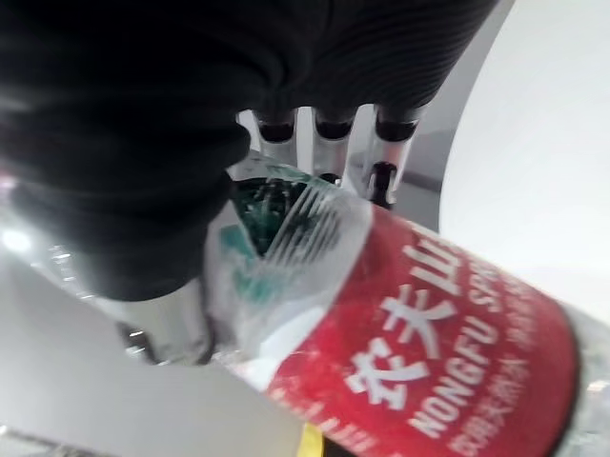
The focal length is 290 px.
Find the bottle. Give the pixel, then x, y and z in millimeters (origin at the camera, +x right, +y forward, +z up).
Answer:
[429,344], at (36, 81, -30)

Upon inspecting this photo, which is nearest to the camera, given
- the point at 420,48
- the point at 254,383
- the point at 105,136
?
the point at 105,136

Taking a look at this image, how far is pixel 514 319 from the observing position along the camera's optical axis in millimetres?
84

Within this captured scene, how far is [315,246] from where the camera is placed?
0.287 ft

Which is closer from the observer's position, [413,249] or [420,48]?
[420,48]

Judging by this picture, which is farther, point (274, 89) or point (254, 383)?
point (254, 383)

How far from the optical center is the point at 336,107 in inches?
3.39

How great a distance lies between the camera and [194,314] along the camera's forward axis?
7.6 cm

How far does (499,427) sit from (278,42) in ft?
0.342

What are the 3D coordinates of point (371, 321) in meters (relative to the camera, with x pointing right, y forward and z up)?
(0.021, 0.083, -0.024)

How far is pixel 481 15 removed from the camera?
0.065 metres

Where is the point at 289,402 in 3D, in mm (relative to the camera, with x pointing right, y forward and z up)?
(-3, 88, -51)

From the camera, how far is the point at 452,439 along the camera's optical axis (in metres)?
0.078

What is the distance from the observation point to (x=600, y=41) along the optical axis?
0.241 m

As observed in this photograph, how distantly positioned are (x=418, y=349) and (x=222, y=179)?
2.71 inches

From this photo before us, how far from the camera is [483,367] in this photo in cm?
7.8

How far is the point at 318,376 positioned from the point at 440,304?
0.134 feet

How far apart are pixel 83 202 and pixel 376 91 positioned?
7.6cm
